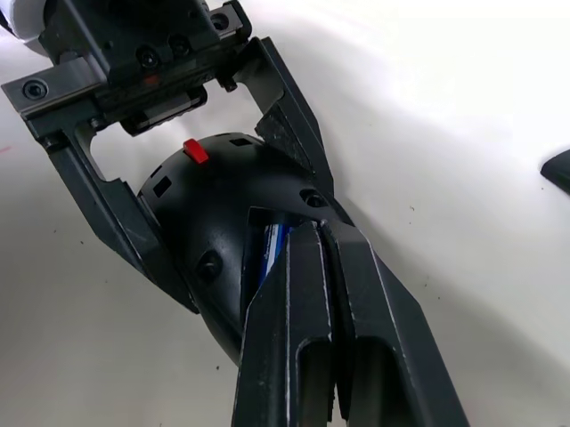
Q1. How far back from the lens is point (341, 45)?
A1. About 22.8 centimeters

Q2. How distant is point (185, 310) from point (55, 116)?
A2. About 7.5 centimeters

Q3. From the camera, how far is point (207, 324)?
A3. About 11.4 centimeters

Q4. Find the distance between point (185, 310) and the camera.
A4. About 12.5 centimeters

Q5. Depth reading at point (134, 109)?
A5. About 12.8 centimeters

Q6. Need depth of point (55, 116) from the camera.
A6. About 10.3 centimeters

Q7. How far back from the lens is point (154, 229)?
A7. About 11.5 centimeters

